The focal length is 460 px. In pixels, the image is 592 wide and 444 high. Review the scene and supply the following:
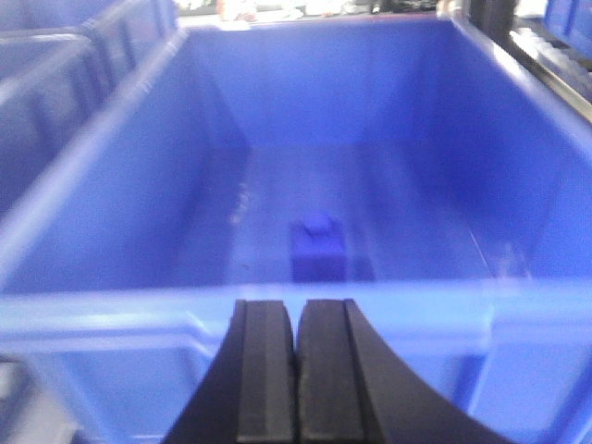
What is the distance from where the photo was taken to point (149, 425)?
0.267 meters

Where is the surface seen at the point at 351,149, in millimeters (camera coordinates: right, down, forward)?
(76, -78, 628)

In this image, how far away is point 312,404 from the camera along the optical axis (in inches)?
2.94

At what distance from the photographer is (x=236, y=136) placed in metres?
0.640

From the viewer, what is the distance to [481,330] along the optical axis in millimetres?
202

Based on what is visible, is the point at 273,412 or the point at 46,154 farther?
the point at 46,154

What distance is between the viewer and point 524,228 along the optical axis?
0.367m

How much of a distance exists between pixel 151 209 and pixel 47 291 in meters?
0.163

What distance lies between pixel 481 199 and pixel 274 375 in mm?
415

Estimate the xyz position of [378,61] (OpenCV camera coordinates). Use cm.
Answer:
(10.4, -18.1, 57.6)

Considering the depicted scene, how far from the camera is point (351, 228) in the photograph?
490mm

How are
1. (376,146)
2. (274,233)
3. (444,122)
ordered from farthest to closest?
(376,146)
(444,122)
(274,233)

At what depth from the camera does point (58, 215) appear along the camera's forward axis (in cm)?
27.5

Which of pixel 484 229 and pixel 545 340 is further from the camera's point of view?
pixel 484 229

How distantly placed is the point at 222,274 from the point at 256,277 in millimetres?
34

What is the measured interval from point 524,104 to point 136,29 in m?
0.627

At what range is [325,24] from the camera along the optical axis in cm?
56.2

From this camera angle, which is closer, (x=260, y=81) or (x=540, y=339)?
(x=540, y=339)

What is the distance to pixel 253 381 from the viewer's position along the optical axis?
79mm

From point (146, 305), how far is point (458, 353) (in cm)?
14.4

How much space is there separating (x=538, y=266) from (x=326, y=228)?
161 millimetres

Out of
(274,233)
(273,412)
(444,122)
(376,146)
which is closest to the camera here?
(273,412)

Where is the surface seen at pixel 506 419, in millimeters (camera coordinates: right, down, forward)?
(120, 122, 264)
